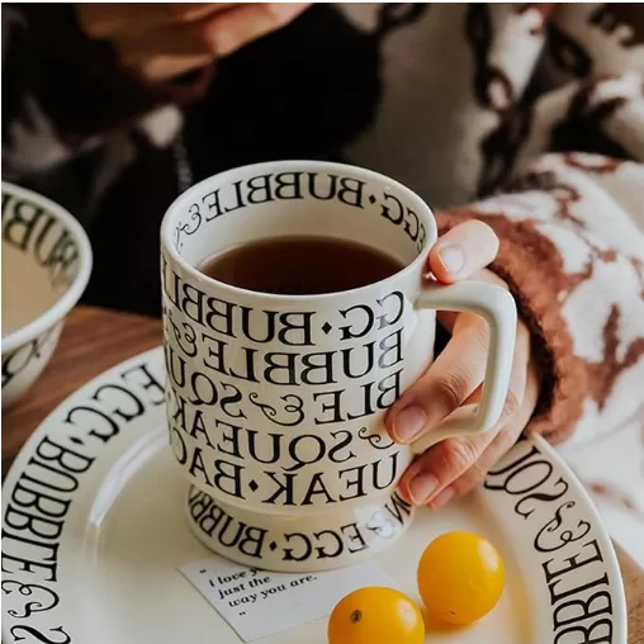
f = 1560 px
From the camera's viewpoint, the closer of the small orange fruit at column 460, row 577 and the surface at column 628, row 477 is the small orange fruit at column 460, row 577.
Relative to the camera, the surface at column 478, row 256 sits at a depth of 49.8 cm.
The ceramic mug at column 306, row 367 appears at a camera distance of 45.8 cm.
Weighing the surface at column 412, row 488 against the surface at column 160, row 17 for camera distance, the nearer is the surface at column 412, row 488.
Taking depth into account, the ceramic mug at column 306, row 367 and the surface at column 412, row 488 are 7.5 cm apart.
